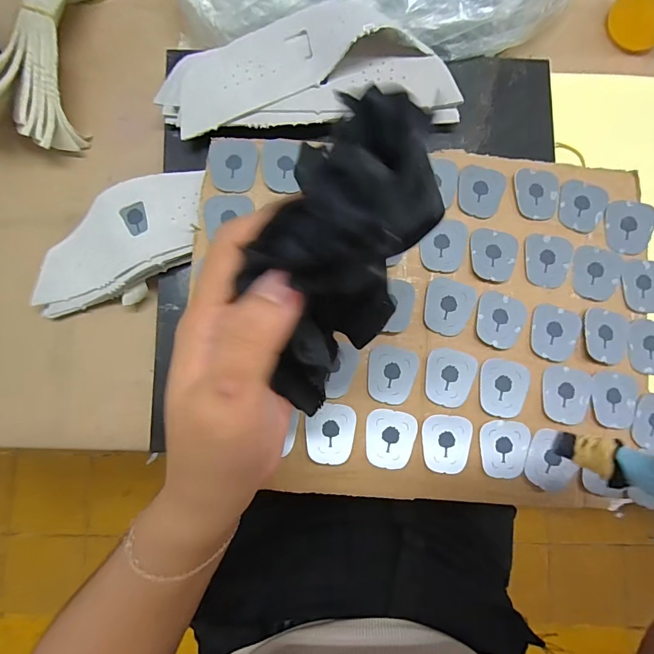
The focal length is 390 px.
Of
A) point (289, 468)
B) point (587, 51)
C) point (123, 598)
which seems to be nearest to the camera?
point (123, 598)

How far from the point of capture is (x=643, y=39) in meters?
0.320

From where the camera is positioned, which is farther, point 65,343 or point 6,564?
point 6,564

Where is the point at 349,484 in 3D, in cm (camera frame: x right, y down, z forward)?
(1.5, 10.6, 26.2)

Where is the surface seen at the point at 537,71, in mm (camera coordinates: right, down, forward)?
(164, -200, 302)

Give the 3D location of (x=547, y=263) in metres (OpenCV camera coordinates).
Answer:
(0.158, -0.046, 0.278)

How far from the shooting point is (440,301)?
27.3 cm

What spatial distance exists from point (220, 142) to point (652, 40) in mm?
362

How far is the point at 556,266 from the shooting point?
278mm

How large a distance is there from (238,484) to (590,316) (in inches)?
10.35

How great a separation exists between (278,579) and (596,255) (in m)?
0.369

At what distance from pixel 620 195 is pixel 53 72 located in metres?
0.434

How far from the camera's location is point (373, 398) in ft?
0.866

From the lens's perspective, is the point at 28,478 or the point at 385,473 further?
the point at 28,478

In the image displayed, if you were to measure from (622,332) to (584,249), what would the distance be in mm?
65

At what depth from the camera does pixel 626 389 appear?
0.895 feet

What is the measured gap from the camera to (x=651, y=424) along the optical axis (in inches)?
10.73

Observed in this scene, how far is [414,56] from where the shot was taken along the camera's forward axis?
0.279 metres

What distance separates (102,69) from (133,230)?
0.522 feet

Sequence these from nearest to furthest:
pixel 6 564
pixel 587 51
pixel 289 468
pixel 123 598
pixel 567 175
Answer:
pixel 123 598
pixel 289 468
pixel 567 175
pixel 587 51
pixel 6 564

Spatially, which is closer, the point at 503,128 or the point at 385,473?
the point at 385,473

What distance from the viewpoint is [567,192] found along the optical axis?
0.940 ft

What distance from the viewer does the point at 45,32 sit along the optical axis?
0.285 meters
